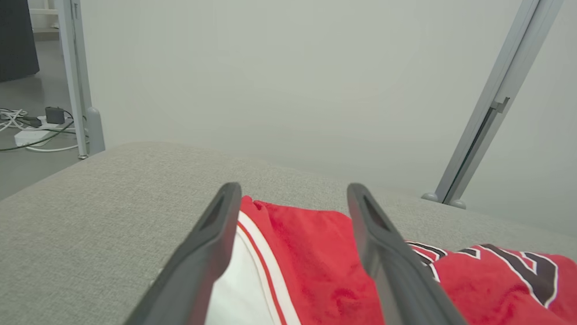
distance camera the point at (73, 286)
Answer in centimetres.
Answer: 20.7 centimetres
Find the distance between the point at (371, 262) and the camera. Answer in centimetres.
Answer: 7.8 centimetres
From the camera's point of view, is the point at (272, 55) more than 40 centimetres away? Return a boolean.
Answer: True
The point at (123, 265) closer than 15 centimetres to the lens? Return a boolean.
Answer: False
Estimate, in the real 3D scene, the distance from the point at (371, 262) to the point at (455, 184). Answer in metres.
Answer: 0.730 metres
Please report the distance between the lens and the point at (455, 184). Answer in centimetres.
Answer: 69.1 centimetres
